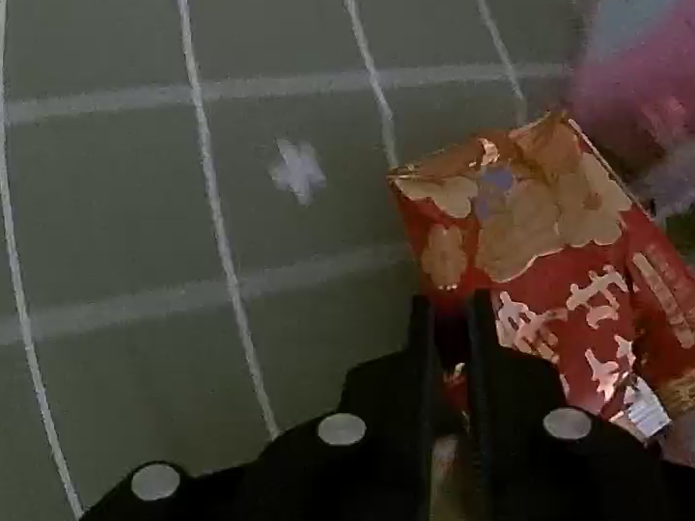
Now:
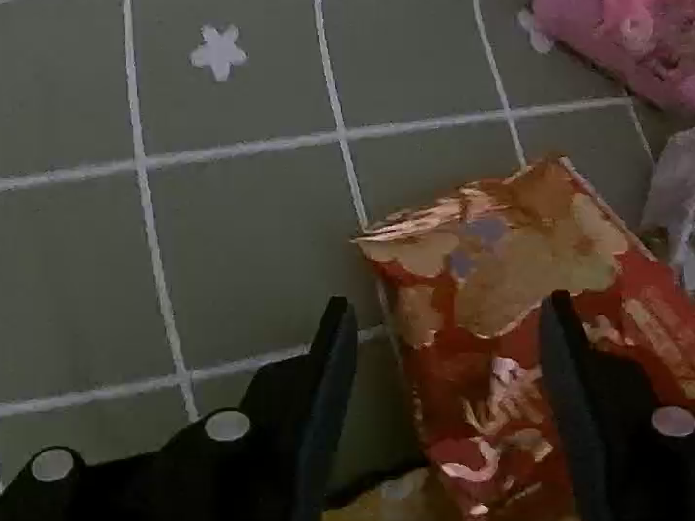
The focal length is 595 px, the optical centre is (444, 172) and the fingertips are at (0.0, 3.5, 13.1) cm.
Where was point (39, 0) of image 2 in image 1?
[100, 115]
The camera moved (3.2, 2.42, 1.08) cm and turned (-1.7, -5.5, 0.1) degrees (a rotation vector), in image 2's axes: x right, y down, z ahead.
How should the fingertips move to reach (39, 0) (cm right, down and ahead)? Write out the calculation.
In image 1: (100, 115)
Lens distortion: too large to triangulate
Estimated depth: about 11.8 cm
Right of the camera: about -10.1 cm
Down from the camera: about -4.3 cm
Offset = (right, down, depth) - fingertips = (-10.1, -4.3, 11.8) - (0.0, 3.5, 13.1) = (-10.1, -7.8, -1.3) cm
Would the fingertips close on that exact spot? no
